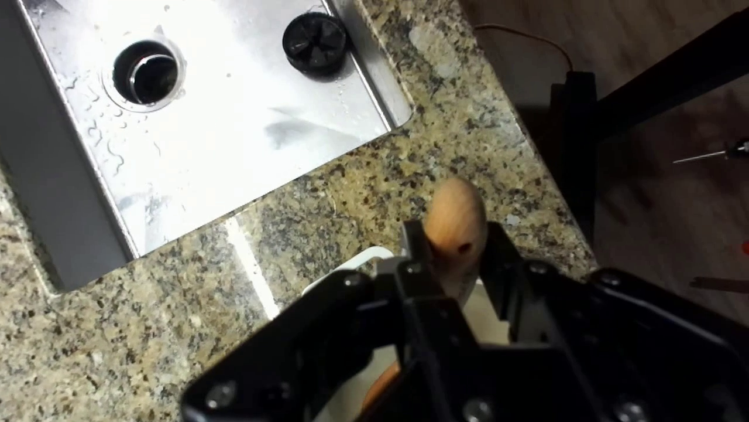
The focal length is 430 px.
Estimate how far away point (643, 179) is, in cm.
127.7
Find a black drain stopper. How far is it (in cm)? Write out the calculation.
Pixel: (316, 38)
Edges: (282, 44), (346, 44)
Apparent span = 346 − 282 = 64 px
True span ≈ 8.4 cm
Depth = focal length × true span / apparent span = 430 × 8.4 / 64 = 56.4 cm
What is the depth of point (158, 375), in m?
0.410
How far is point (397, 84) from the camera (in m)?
0.438
